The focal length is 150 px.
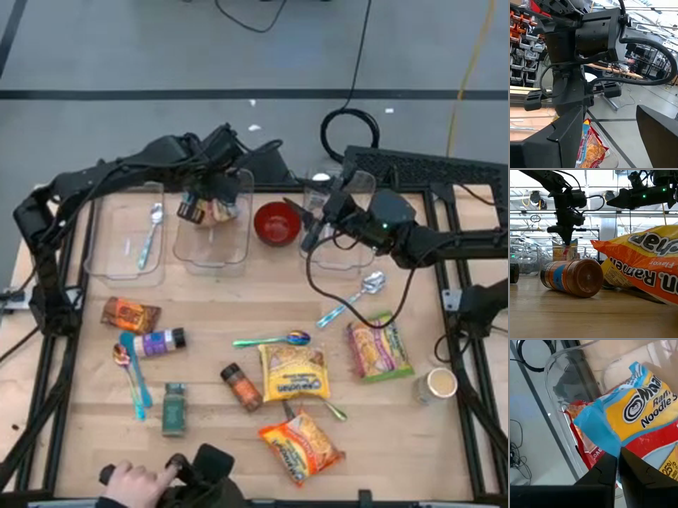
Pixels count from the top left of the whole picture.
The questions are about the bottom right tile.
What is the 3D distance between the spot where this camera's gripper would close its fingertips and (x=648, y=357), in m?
0.147

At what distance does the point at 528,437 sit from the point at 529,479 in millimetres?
733

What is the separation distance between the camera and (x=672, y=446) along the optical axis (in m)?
0.138

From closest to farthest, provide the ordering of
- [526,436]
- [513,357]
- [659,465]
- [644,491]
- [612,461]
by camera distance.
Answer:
[644,491]
[612,461]
[659,465]
[513,357]
[526,436]

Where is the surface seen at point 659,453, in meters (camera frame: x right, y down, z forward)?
(0.058, 0.026, 0.129)

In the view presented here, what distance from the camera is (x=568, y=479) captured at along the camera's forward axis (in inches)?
70.00

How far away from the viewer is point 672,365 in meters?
0.183

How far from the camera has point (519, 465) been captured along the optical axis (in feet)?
7.273

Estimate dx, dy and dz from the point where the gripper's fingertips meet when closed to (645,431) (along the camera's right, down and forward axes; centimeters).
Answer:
(3.0, -1.4, 2.1)

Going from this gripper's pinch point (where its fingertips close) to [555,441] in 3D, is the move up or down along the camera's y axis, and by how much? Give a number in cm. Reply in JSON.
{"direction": "down", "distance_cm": 16.4}

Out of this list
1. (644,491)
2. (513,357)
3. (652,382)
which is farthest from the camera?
(513,357)

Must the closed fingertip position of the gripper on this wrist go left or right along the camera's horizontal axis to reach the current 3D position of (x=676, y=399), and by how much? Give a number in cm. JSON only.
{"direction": "right", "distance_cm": 7.7}

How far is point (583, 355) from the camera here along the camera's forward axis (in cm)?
23.6

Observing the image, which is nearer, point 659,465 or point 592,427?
point 592,427

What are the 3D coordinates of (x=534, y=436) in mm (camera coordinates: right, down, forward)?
(-694, 146, 1802)

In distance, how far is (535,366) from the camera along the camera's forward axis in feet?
4.287

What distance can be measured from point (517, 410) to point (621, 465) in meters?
1.926

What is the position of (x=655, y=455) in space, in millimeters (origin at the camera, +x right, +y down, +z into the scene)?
(53, 27, 127)

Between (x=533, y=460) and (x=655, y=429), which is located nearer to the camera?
(x=655, y=429)

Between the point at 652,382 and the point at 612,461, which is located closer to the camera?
the point at 612,461

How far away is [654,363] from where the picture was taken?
7.57 inches

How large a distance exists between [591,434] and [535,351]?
138.6cm

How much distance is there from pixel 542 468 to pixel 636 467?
2.086 m

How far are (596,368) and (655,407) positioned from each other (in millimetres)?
127

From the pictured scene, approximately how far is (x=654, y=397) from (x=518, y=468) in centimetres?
252.3

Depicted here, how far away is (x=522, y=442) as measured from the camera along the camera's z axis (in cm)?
198.3

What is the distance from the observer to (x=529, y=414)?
170.9 cm
